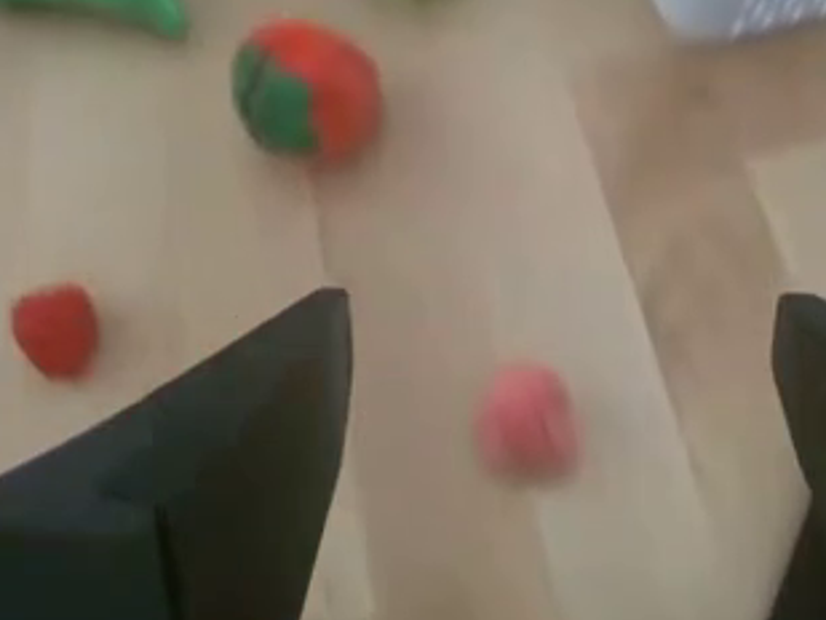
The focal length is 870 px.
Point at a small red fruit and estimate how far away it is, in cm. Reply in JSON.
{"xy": [52, 319], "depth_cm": 25.5}
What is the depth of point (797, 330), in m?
0.106
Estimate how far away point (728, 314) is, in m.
0.266
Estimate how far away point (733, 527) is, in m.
0.238
